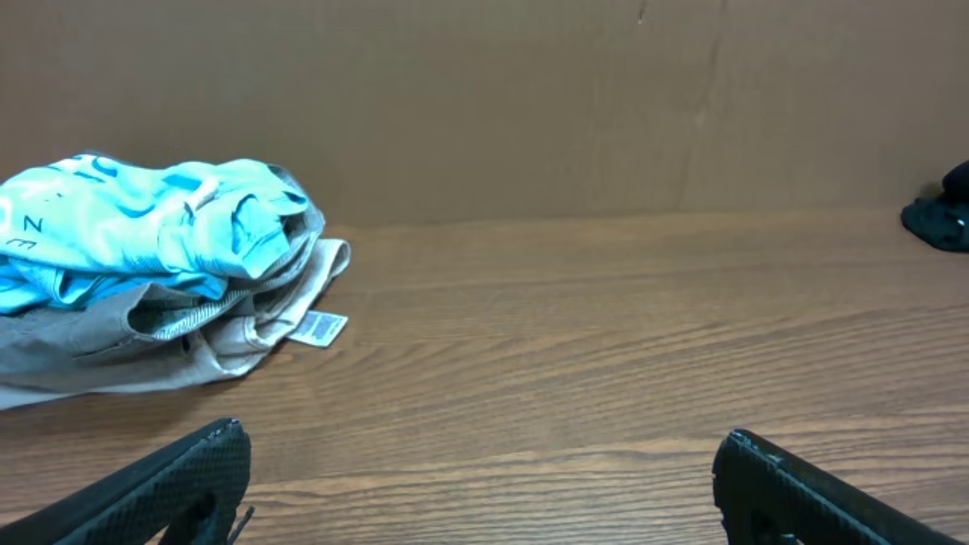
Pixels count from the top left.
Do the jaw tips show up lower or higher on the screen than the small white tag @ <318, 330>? Lower.
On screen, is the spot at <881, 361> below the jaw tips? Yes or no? No.
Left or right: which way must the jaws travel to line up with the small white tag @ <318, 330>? Left.
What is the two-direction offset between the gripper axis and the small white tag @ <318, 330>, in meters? 0.140 m left, 0.151 m down.
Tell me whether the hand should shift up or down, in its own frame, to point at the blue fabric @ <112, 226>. Down.
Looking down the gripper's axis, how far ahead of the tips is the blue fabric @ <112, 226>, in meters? Around 0.229 m.
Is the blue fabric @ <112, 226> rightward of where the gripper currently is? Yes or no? No.
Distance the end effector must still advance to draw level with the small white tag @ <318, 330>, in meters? Around 0.275 m.
